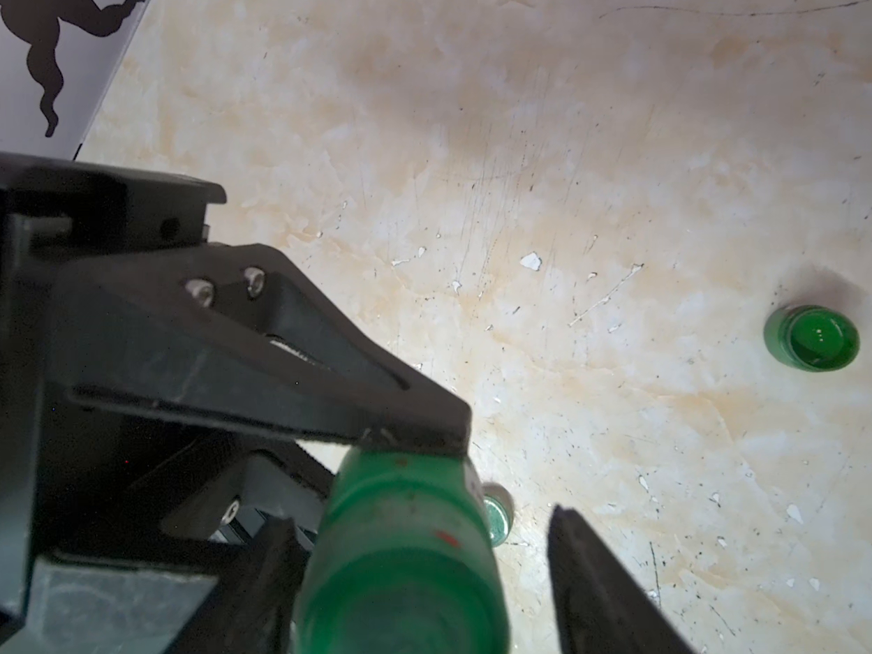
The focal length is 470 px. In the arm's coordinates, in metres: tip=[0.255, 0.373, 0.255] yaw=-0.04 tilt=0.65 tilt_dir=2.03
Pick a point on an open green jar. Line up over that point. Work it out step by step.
Open green jar: at (810, 337)
Where the gripper would land: (422, 540)
Gap right in the image ~ 0.141 m
Gap up in the image ~ 0.036 m
Image right, in the arm's axes = (cos(yaw), sin(yaw)) = (cos(-0.04), sin(-0.04)) = (0.999, -0.040)
Image up, in the arm's axes = (-sin(yaw), cos(yaw)) = (0.040, 0.999)
Move = gap right * image right + gap up * image up = 0.141 * (0.999, -0.040) + 0.036 * (0.040, 0.999) = (0.142, 0.030) m
New position = tip + move = (0.255, 0.373) + (0.142, 0.030) = (0.397, 0.403) m
Length of the move = sqrt(0.142**2 + 0.030**2) = 0.145 m
Already lined up (within 0.02 m)? 0.145 >= 0.02, so no
